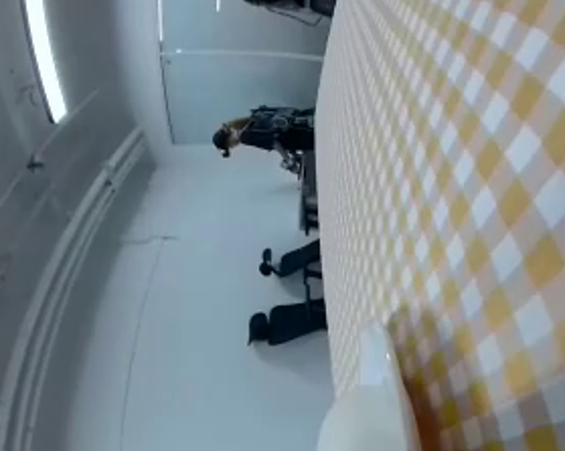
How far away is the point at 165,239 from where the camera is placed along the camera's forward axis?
325.1cm

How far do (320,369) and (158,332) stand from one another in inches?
53.10

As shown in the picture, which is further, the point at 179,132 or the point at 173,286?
the point at 179,132

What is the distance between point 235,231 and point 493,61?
126.39 inches

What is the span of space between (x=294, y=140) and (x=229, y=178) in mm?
1197

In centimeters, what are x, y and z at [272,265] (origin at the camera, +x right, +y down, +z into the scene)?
(-9.6, 35.1, 283.5)

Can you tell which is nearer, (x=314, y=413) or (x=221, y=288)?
(x=314, y=413)

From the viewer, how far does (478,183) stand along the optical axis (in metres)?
0.106

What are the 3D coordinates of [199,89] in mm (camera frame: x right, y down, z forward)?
(-934, -1458, 3590)

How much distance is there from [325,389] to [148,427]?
1313 millimetres

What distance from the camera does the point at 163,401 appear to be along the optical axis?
2089 millimetres

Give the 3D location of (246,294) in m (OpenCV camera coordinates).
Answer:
(-0.325, 0.570, 2.716)

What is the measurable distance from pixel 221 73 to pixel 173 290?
221.6 cm

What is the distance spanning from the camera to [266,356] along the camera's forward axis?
2.283 m

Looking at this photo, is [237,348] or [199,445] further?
[237,348]

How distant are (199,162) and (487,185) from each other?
4.265 meters

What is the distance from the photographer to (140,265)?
3045 millimetres

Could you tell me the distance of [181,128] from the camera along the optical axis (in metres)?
3.898

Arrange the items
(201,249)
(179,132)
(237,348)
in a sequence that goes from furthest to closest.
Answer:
(179,132) > (201,249) > (237,348)

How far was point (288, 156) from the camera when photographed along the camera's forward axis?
10.051 ft

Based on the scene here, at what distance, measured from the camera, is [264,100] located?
142.46 inches

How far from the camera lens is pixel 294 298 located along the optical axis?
2.654 m

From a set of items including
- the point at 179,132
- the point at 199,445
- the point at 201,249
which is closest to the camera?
the point at 199,445
